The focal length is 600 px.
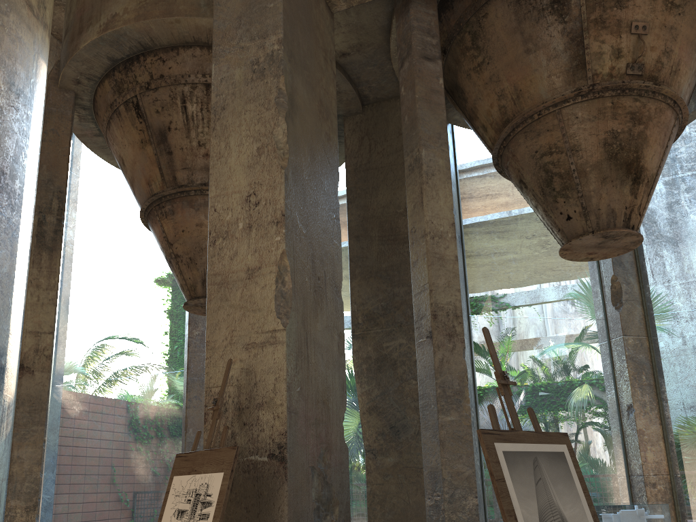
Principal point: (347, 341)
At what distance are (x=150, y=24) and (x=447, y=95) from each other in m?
3.53

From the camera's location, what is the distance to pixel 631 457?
8039 mm

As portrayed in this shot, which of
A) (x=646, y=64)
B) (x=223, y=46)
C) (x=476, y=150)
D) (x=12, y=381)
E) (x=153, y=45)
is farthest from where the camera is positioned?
(x=476, y=150)

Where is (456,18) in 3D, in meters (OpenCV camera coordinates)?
(1.15, -3.42, 6.32)

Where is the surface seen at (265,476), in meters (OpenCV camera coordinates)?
(-0.52, 0.85, 3.78)

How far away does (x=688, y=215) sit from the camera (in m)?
42.8

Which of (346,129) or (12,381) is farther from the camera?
(12,381)

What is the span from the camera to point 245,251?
4.20 m

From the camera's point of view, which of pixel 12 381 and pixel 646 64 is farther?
pixel 12 381

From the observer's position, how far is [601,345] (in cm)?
3674

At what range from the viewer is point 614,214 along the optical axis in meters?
5.92

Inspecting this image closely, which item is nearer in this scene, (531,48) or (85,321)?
(531,48)

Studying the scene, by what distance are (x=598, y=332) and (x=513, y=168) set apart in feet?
108

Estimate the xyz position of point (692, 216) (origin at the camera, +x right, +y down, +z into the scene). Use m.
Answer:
(25.08, -9.11, 43.43)

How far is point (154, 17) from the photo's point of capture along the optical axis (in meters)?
6.54

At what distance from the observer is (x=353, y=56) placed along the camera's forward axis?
7.34 meters

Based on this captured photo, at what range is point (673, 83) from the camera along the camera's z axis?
5804 mm

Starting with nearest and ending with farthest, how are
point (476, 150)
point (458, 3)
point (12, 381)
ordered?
point (458, 3), point (12, 381), point (476, 150)

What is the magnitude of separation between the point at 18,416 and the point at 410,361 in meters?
4.49

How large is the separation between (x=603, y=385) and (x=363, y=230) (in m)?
36.9

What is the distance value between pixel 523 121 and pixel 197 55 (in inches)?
150

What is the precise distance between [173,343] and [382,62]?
38040mm

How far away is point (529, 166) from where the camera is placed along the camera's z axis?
6271mm
